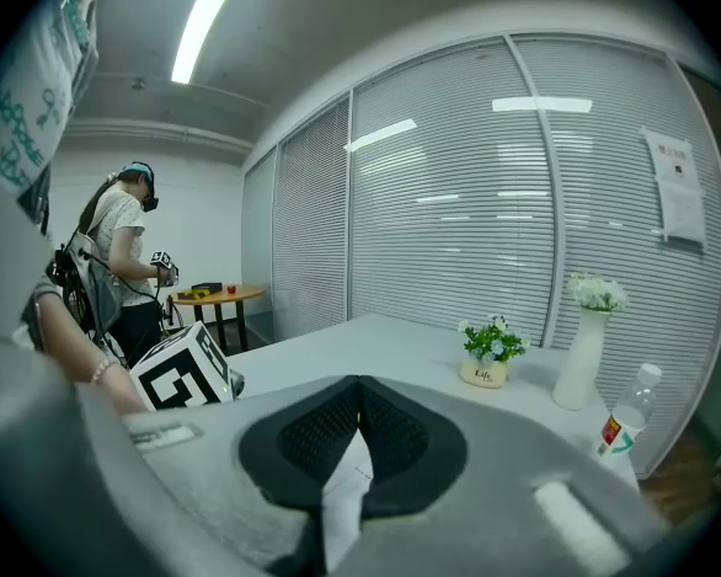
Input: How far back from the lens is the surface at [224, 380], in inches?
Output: 5.6 inches
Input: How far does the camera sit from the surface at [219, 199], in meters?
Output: 2.274 meters
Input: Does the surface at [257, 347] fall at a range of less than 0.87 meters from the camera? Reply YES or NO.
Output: NO
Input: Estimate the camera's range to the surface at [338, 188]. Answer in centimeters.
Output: 122.4 centimeters
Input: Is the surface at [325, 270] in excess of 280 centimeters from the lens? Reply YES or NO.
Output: NO
